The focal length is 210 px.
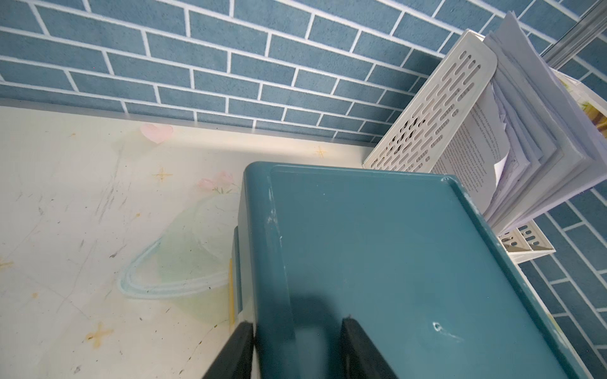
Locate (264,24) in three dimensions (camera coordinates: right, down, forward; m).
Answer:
(-0.053, -0.266, 0.341)

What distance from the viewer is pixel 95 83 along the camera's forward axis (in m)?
0.37

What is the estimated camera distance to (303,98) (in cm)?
45.7

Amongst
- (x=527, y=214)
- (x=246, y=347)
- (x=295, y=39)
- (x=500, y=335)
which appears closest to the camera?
(x=246, y=347)

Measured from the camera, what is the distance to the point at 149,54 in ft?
1.15

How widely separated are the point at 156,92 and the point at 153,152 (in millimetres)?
116

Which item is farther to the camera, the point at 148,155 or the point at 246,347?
the point at 148,155

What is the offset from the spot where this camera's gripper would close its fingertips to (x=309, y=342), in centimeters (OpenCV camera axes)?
(0.5, 0.4, -0.9)

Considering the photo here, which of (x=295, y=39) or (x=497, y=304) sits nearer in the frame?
(x=497, y=304)

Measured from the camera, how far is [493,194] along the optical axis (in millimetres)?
275

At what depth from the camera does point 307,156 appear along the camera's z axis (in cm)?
48.6

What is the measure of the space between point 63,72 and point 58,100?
0.06 meters

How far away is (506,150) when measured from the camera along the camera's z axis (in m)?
0.25

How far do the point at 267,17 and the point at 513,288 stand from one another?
424 mm

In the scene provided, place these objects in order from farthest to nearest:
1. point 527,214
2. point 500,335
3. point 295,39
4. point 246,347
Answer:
point 295,39 → point 527,214 → point 500,335 → point 246,347

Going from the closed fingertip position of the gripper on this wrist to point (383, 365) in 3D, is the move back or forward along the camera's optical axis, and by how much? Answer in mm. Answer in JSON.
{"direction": "back", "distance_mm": 29}

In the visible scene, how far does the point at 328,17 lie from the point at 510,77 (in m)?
0.27

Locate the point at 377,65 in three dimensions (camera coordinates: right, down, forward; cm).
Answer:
(16.1, -25.4, 42.6)

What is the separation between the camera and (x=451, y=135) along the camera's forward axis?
1.061ft

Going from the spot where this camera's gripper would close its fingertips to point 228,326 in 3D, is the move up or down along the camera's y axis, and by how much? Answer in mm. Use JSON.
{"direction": "down", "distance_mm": 104}

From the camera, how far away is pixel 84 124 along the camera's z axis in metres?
0.36

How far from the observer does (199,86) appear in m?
0.40

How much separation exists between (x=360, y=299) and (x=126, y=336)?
287 mm

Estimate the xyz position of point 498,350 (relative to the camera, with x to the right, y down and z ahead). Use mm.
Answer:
(112, 78, 118)

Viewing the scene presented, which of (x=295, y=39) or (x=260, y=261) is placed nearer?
(x=260, y=261)

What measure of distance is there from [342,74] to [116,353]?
20.93 inches

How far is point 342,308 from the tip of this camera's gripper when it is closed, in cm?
2.2
